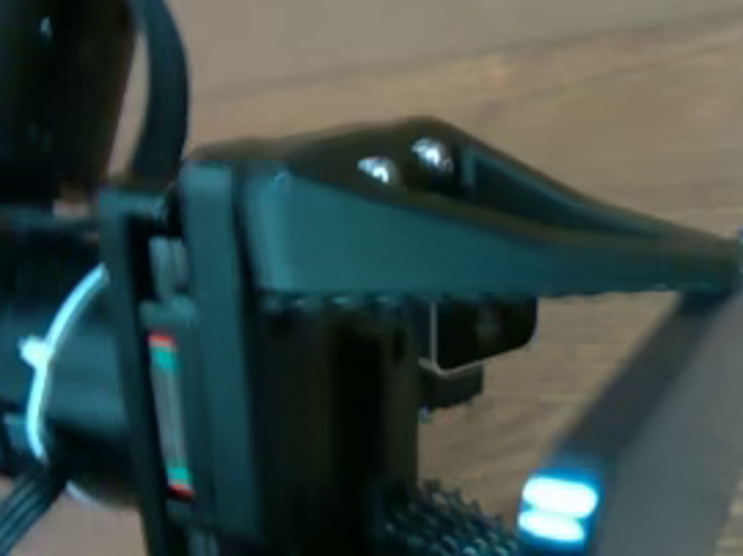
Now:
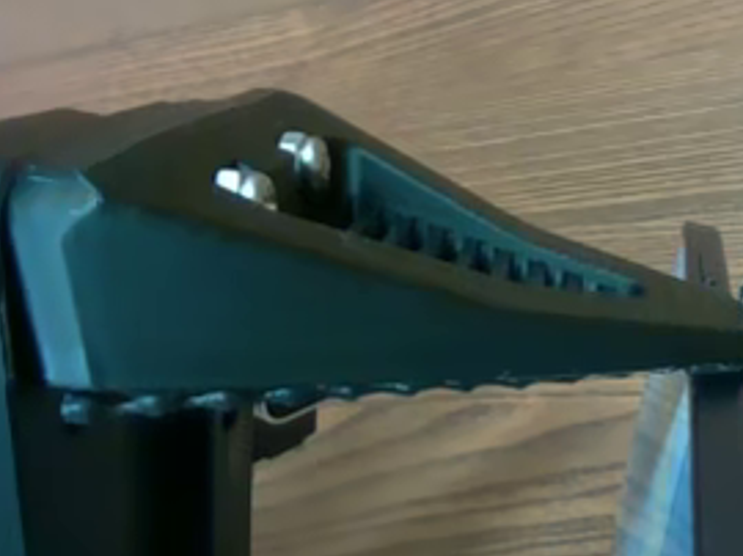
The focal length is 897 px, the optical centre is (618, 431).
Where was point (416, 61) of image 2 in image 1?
[601, 105]
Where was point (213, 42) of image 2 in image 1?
[423, 77]
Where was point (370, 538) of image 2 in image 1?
hidden
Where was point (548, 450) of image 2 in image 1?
hidden
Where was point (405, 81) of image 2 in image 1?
[591, 121]
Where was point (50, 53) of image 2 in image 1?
[284, 79]
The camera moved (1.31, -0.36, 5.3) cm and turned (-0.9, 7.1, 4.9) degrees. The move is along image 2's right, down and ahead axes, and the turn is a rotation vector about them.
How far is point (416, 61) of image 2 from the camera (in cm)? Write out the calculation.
Match in image 1: (601, 105)
Lens distortion: small
Without the rotation = (601, 105) rotated by (0.9, -7.1, -4.9) degrees = (460, 92)
Parallax in x = 460 − 416 = 44 px
Pixels from centre = 460 − 618 = -158 px
Depth = (focal length × move right − pixels from centre × move ahead) / parallax = (897 × 1.31 − (-158) × 5.3) / 44 = (1175.07 − (-837.4)) / 44 = 2012.47 / 44 = 45.7 cm
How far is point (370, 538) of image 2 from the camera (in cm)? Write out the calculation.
Match in image 1: hidden, so can't triangulate
Estimated depth ≈ 34.5 cm
